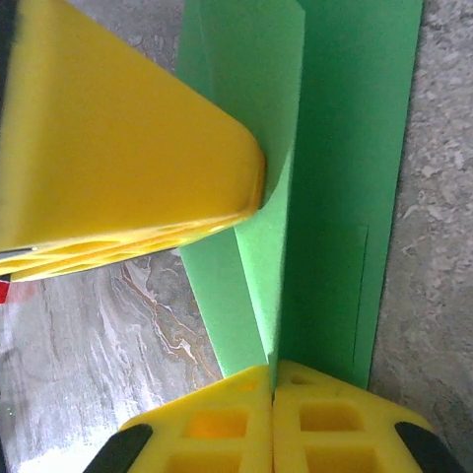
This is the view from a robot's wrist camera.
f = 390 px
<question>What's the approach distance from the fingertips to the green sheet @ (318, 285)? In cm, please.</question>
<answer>approximately 0.7 cm</answer>
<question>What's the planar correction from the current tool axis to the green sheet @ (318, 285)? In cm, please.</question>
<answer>1.0 cm to the right, then 2.3 cm up</answer>
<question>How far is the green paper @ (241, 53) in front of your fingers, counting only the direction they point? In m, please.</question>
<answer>approximately 0.042 m</answer>
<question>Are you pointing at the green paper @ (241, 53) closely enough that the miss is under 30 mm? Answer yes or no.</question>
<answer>no</answer>
